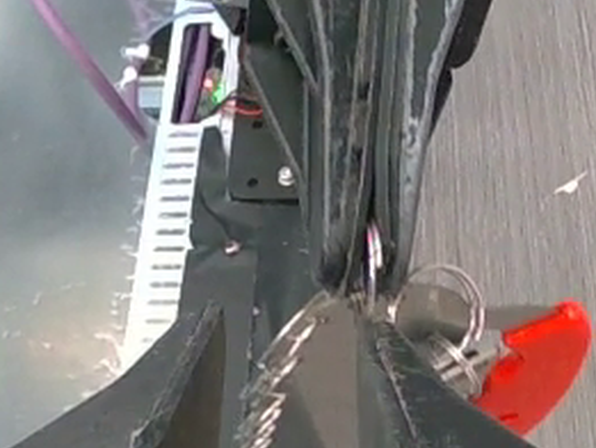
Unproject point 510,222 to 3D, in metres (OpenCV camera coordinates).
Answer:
(0.116, -0.001, 0.490)

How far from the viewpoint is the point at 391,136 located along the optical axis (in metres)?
0.176

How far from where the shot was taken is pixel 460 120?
0.527 meters

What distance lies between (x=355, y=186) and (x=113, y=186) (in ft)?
1.208

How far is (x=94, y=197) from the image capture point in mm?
521

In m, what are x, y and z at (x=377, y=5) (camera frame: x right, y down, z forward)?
(0.016, -0.042, 0.175)

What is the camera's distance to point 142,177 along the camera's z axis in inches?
20.69

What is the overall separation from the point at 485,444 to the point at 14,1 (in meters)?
0.581

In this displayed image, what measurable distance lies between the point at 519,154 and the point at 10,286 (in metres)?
0.297

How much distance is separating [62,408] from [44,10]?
271 millimetres

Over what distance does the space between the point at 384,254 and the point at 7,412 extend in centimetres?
34.4

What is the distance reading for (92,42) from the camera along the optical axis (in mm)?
579

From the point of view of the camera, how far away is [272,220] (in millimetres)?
502

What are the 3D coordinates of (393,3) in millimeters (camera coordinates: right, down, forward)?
(19, -43, 176)

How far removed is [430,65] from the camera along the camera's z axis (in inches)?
6.92

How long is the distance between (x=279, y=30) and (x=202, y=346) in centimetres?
11.2

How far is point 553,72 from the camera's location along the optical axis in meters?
0.537

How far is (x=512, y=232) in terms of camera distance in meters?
0.488
